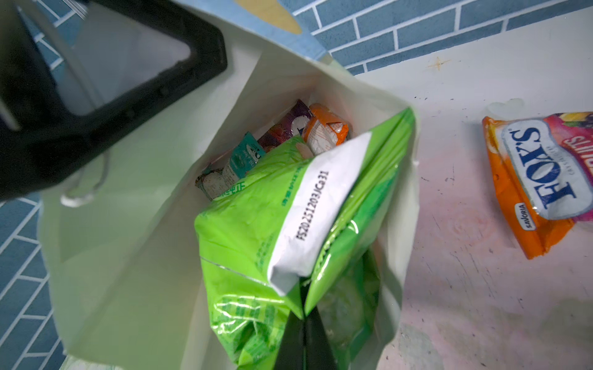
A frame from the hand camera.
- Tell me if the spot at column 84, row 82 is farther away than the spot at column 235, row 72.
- no
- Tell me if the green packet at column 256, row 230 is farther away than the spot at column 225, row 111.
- no
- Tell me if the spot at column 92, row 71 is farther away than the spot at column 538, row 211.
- no
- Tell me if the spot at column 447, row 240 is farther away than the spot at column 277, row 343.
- yes
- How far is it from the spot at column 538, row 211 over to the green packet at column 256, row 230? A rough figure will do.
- 9 inches
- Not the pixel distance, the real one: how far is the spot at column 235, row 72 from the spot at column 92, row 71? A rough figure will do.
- 2 inches
